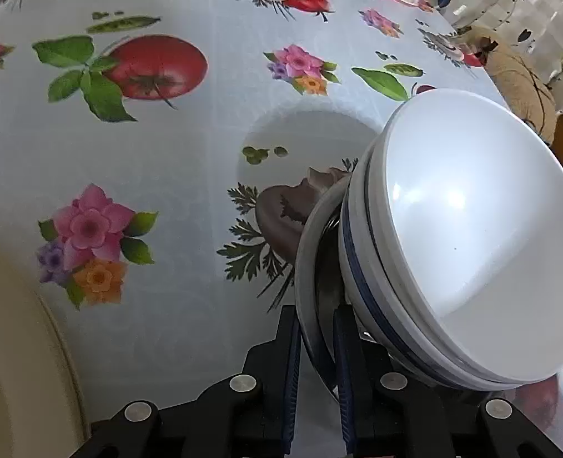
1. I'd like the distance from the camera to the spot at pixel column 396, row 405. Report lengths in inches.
Around 2.7 inches
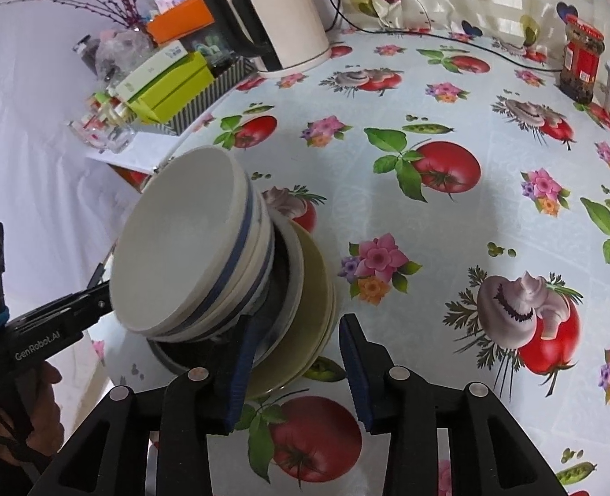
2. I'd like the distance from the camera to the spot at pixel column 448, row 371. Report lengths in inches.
Around 5.8 inches
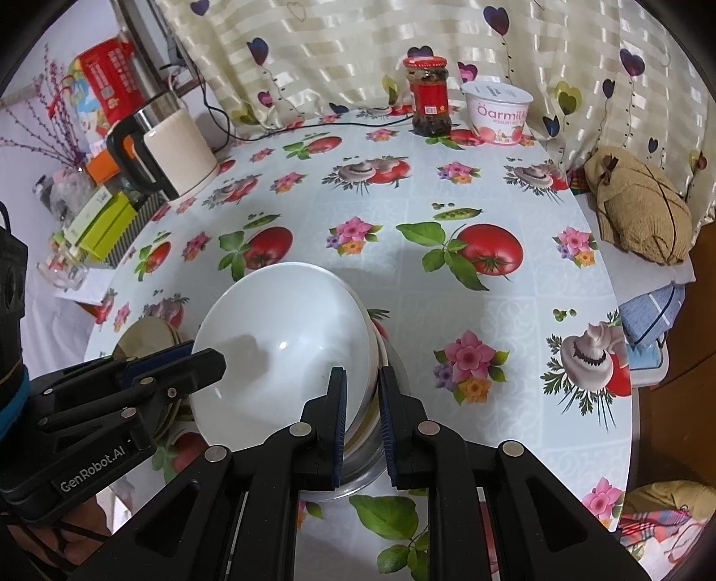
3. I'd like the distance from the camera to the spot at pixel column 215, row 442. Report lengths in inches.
Around 4.8 inches
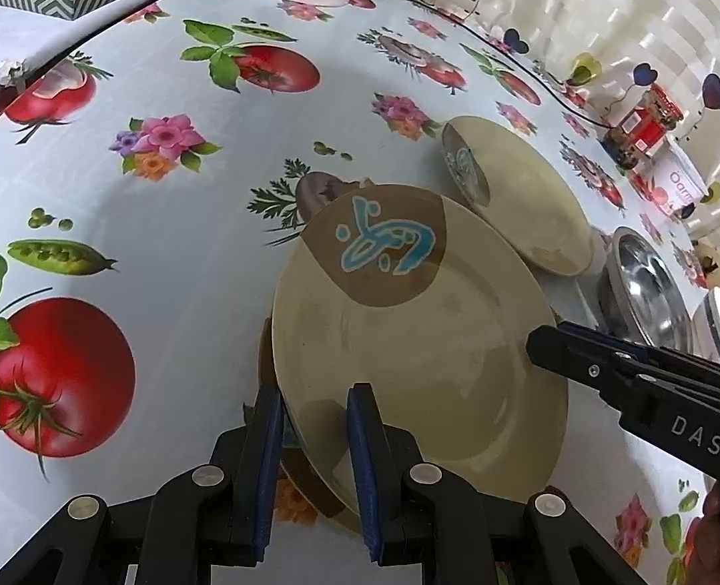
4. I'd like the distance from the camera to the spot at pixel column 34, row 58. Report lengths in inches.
Around 7.7 inches
